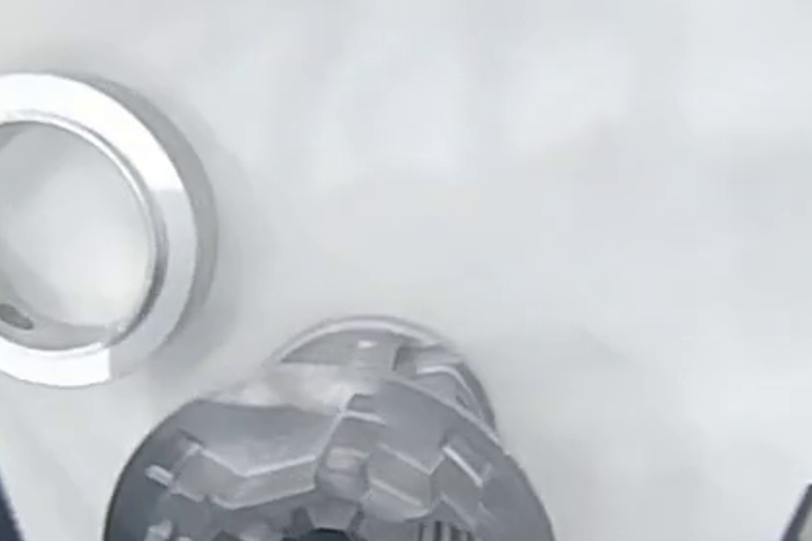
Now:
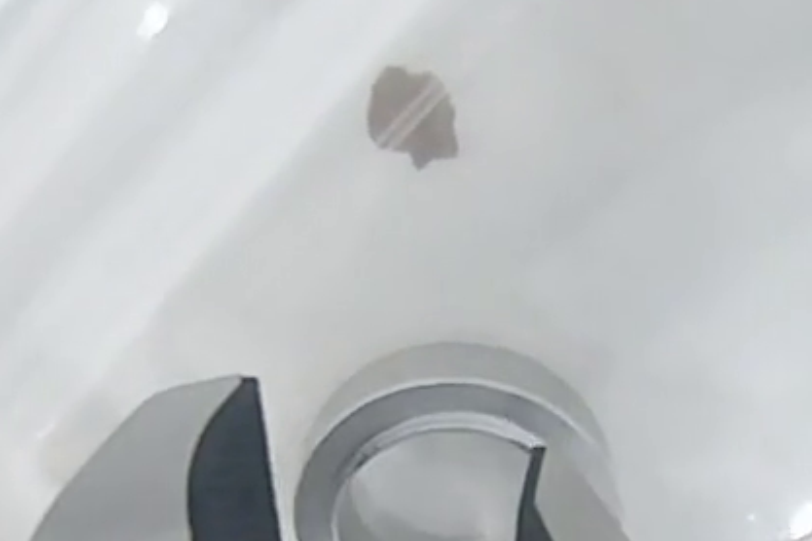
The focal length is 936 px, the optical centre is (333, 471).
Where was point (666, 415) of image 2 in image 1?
[273, 198]
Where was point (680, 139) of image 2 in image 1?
out of view
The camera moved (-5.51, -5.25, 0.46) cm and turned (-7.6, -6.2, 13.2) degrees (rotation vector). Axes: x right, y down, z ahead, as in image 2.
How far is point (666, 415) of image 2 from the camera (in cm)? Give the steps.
In image 1: (273, 198)
Lens distortion: small
Without the rotation = (273, 198) rotated by (7.6, 6.2, -13.2) degrees = (295, 70)
Shift in x = 295 - 666 = -371 px
Pixels from centre = 295 - 333 = -38 px
Depth = (focal length * move right - pixels from centre * move ahead) / shift = (936 * (-5.51) - (-38) * 0.46) / (-371) = (-5157.36 - (-17.48)) / (-371) = -5139.88 / (-371) = 13.9 cm
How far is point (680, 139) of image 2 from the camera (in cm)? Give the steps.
In image 1: out of view, so can't triangulate
Depth ~ 11.7 cm
